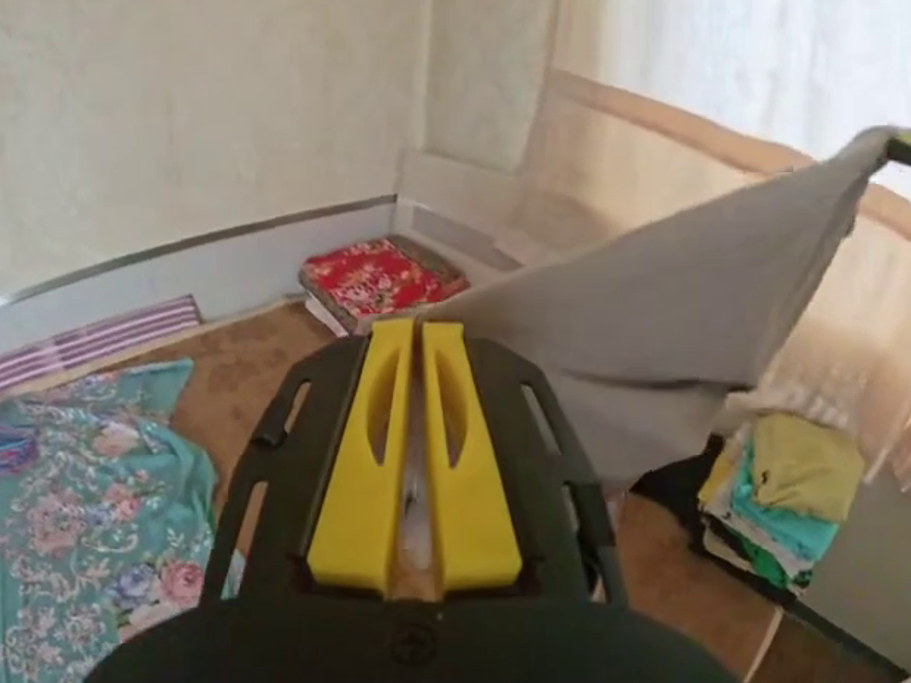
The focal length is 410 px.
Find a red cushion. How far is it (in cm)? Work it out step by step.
Position in the image: (380, 277)
Endpoints: (309, 303), (443, 258)
Apparent size = √((443 - 309)² + (303 - 258)²) = 141 px
Actual size ≈ 63.6 cm
Distance from the camera = focal length × actual size / apparent size = 410 × 63.6 / 141 = 184.9 cm
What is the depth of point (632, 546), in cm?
93.8
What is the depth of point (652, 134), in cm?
108.2
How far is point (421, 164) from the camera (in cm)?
193.7
